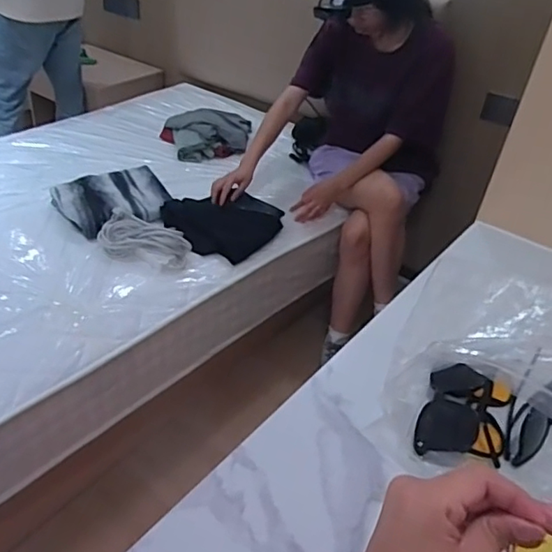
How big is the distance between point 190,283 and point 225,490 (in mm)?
948

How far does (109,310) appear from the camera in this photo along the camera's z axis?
1289mm

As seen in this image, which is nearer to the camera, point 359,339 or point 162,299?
point 359,339

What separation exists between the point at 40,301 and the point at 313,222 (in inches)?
33.68

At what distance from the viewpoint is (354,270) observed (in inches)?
68.62

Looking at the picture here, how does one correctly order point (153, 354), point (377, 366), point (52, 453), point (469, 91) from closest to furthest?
1. point (377, 366)
2. point (52, 453)
3. point (153, 354)
4. point (469, 91)

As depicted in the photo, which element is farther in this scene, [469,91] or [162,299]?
[469,91]

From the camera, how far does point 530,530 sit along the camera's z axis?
13.52 inches

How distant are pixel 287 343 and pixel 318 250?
1.161 ft

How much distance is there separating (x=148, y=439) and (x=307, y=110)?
4.485ft

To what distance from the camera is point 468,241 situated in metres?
0.83

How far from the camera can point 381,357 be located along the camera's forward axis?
2.051 ft

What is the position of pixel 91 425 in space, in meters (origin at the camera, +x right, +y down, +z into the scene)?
(-0.437, 0.354, 1.247)

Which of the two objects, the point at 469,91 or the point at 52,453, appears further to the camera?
the point at 469,91

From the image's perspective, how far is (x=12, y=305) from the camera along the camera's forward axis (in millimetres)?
1237

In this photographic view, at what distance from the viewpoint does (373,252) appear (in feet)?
5.63

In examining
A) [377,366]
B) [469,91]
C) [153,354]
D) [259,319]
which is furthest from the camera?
[469,91]

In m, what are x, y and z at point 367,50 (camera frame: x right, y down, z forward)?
(0.264, -0.666, 1.684)

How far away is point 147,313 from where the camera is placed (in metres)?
1.30

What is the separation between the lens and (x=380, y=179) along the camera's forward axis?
1.68 metres

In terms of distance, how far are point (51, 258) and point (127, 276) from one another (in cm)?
22.1

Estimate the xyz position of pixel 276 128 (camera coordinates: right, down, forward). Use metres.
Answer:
(-0.006, -0.458, 1.727)

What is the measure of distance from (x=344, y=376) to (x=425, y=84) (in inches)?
53.97
